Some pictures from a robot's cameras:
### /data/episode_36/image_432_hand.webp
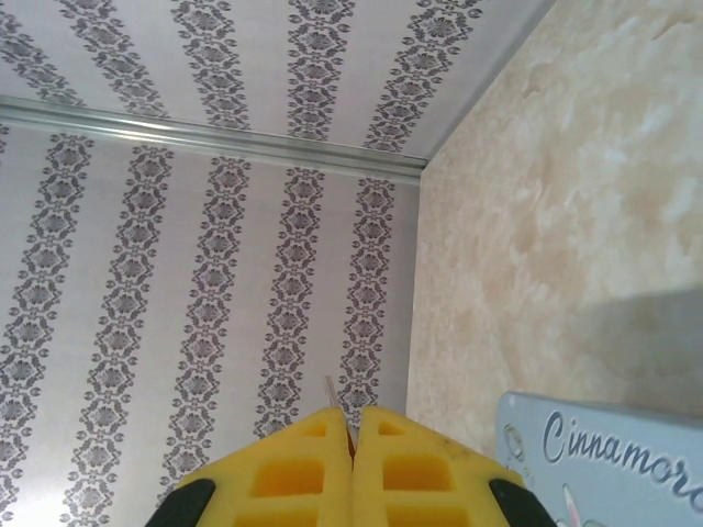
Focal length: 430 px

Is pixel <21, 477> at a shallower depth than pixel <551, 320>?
No
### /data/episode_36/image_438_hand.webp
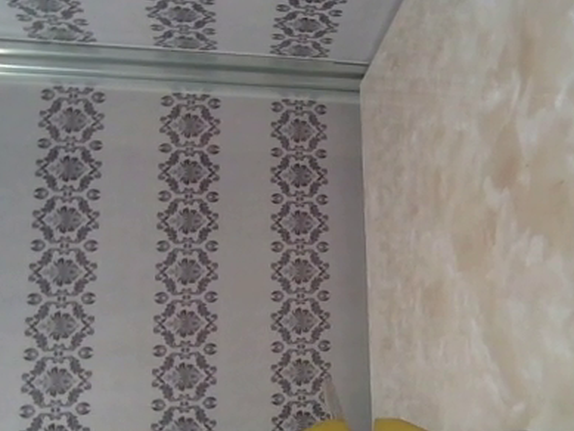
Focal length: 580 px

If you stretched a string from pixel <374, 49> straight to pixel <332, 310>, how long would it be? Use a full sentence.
The distance from pixel <374, 49> to pixel <332, 310> is 0.318 metres.
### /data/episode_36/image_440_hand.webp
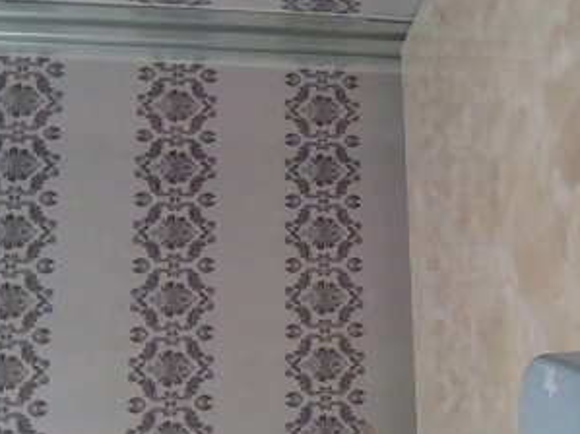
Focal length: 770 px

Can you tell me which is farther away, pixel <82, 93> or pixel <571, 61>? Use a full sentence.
Looking at pixel <82, 93> and pixel <571, 61>, the one further back is pixel <82, 93>.
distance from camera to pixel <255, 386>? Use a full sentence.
The camera is separated from pixel <255, 386> by 0.676 metres.
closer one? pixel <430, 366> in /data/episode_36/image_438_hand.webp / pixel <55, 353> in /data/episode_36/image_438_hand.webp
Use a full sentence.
Depth-wise, of pixel <430, 366> in /data/episode_36/image_438_hand.webp and pixel <55, 353> in /data/episode_36/image_438_hand.webp, the nearer is pixel <430, 366> in /data/episode_36/image_438_hand.webp.
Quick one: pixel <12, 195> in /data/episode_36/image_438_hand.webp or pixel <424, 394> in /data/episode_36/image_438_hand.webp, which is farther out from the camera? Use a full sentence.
Comparing pixel <424, 394> in /data/episode_36/image_438_hand.webp with pixel <12, 195> in /data/episode_36/image_438_hand.webp, the object at greater depth is pixel <12, 195> in /data/episode_36/image_438_hand.webp.
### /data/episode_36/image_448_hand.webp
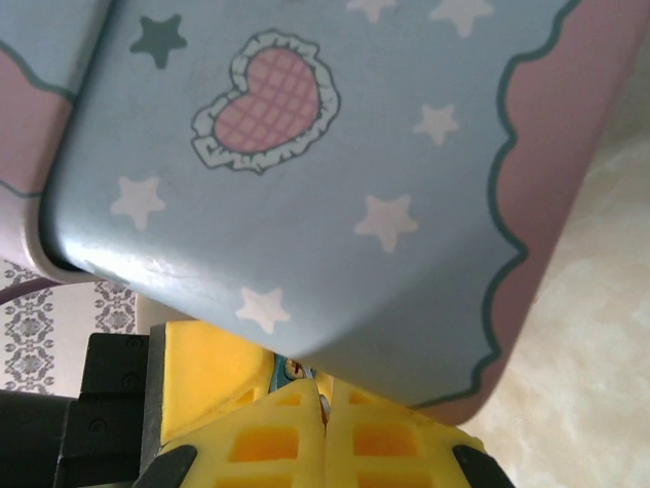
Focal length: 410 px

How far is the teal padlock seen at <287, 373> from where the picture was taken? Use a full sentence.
The range from the camera to the teal padlock seen at <287, 373> is 0.104 metres.
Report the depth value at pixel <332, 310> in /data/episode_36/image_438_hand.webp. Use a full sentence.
In camera coordinates, pixel <332, 310> in /data/episode_36/image_438_hand.webp has a depth of 0.699 metres.
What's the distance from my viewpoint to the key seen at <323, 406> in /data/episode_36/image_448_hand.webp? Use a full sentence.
Measured from the camera, the key seen at <323, 406> in /data/episode_36/image_448_hand.webp is 0.078 metres away.
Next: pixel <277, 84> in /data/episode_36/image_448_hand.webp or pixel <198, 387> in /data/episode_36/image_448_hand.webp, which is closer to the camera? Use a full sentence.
Looking at pixel <277, 84> in /data/episode_36/image_448_hand.webp and pixel <198, 387> in /data/episode_36/image_448_hand.webp, the camera sits closer to pixel <277, 84> in /data/episode_36/image_448_hand.webp.
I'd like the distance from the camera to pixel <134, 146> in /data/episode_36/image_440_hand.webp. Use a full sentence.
Looking through the camera, pixel <134, 146> in /data/episode_36/image_440_hand.webp is about 0.717 metres away.
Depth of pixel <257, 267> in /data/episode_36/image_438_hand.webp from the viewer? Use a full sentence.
The photo places pixel <257, 267> in /data/episode_36/image_438_hand.webp at a depth of 0.703 metres.
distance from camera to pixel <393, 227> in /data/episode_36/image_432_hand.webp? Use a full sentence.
The camera depth at pixel <393, 227> in /data/episode_36/image_432_hand.webp is 0.794 metres.
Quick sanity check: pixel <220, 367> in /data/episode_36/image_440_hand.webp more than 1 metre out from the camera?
No
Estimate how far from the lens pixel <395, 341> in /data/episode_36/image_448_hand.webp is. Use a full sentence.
Pixel <395, 341> in /data/episode_36/image_448_hand.webp sits 0.050 metres from the camera.
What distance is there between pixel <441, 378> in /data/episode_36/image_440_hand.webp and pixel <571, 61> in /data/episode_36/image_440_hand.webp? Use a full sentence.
distance from pixel <441, 378> in /data/episode_36/image_440_hand.webp to pixel <571, 61> in /data/episode_36/image_440_hand.webp is roughly 0.285 metres
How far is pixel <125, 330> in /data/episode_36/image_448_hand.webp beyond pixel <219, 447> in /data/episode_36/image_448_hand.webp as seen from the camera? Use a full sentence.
The difference in camera distance, pixel <125, 330> in /data/episode_36/image_448_hand.webp minus pixel <219, 447> in /data/episode_36/image_448_hand.webp, is 0.620 metres.
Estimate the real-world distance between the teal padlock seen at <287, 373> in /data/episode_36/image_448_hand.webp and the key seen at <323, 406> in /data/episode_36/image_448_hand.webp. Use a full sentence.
The vector from the teal padlock seen at <287, 373> in /data/episode_36/image_448_hand.webp to the key seen at <323, 406> in /data/episode_36/image_448_hand.webp has a length of 0.028 metres.
